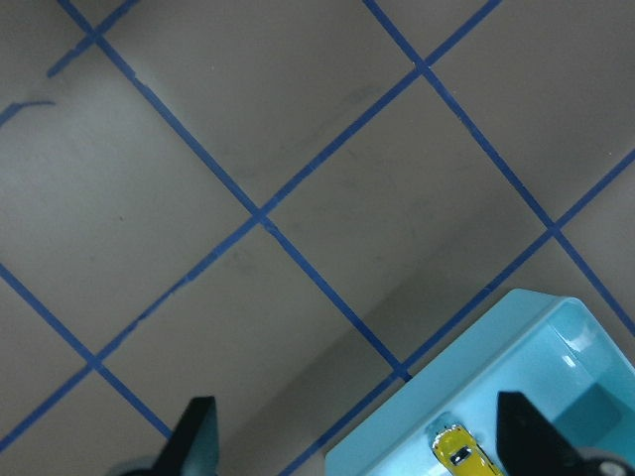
How far does the car sit from the gripper fingertips?
(A) 18 centimeters (B) 42 centimeters (C) 63 centimeters (D) 27 centimeters
B
